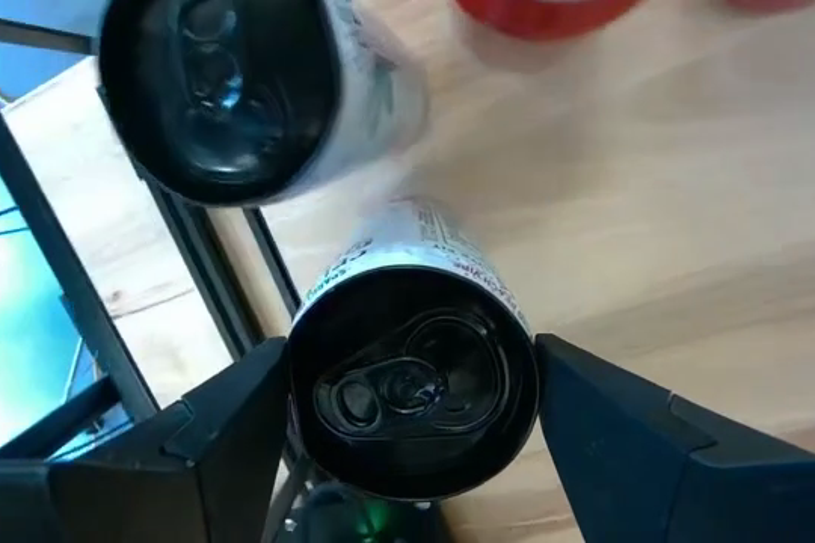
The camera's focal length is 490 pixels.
Turn the image upside down: which of the black-topped can located at x=415, y=367 or the red can located at x=530, y=27 would now appear lower?
the red can
If the photo is revealed on screen with an upward wipe, which of the black-topped can located at x=415, y=367 or the red can located at x=530, y=27 shows up first?
the black-topped can
